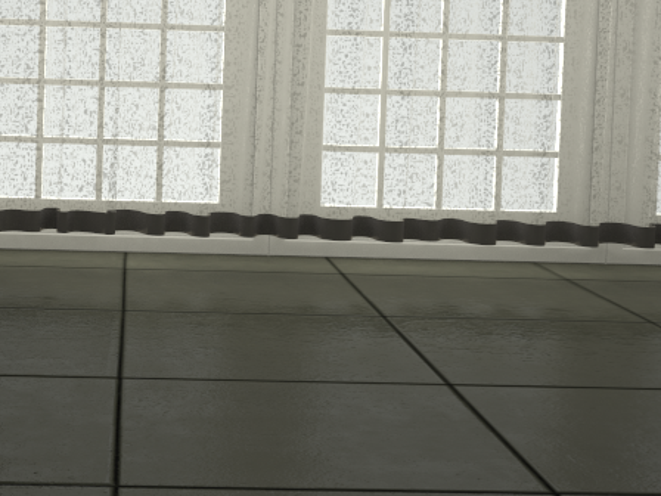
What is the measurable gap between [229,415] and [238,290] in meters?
1.15

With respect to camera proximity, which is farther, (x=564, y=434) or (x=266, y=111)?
(x=266, y=111)

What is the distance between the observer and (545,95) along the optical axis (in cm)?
352

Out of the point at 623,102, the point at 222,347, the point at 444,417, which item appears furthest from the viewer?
the point at 623,102

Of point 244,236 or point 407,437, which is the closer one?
point 407,437

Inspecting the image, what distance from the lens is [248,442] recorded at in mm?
1965

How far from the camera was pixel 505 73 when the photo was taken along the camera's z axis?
3496 millimetres

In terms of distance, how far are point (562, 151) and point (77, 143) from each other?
4.35ft

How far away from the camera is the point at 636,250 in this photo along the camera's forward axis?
13.1 feet

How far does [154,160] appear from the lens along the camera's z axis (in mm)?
3397

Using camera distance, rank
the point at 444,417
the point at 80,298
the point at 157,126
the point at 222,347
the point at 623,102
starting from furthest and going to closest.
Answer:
1. the point at 623,102
2. the point at 157,126
3. the point at 80,298
4. the point at 222,347
5. the point at 444,417

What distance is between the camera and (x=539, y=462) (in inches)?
76.9

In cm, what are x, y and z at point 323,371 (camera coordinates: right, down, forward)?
(-1, 22, 244)

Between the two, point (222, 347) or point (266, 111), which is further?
point (266, 111)

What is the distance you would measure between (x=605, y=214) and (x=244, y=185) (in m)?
1.01

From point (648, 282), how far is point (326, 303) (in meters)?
1.03

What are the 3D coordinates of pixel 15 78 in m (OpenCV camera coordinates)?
(-0.83, -0.44, 3.35)

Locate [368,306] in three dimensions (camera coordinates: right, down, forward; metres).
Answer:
(0.09, 0.13, 3.11)

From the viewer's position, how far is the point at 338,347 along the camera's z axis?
264cm

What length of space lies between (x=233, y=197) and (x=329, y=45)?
485mm

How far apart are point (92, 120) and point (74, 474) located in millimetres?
1780

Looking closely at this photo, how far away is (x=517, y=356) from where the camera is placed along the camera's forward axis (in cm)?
265

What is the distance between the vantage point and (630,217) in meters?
3.67
